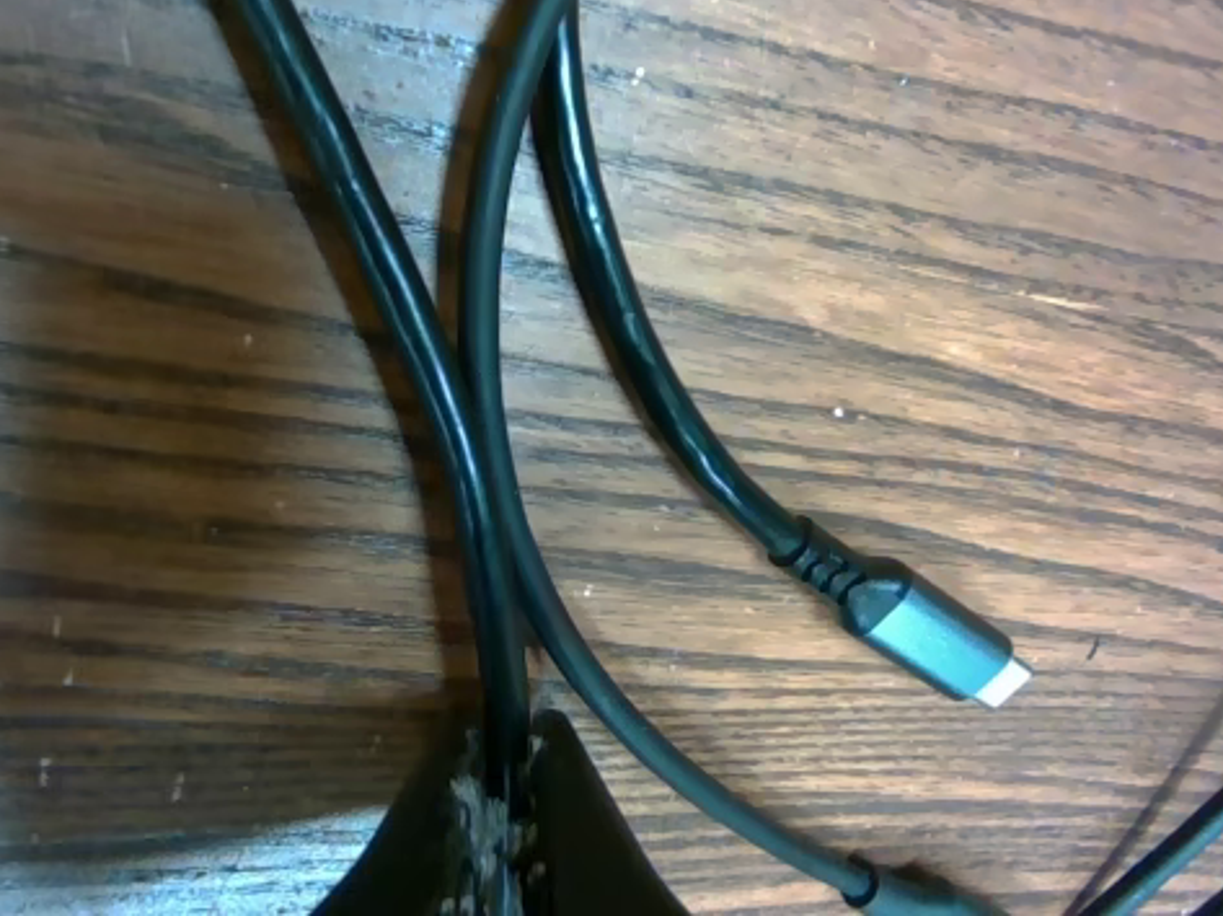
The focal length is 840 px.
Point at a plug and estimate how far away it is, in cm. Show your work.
Pixel: (906, 617)
Edge pixels: (879, 649), (925, 580)
Apparent size = sqrt((925 - 879)^2 + (649 - 580)^2) = 83 px
Actual size ≈ 1.1 cm
Depth = focal length * actual size / apparent size = 840 * 1.1 / 83 = 11.1 cm
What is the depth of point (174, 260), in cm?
7.7
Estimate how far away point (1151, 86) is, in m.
0.108
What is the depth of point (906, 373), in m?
0.105
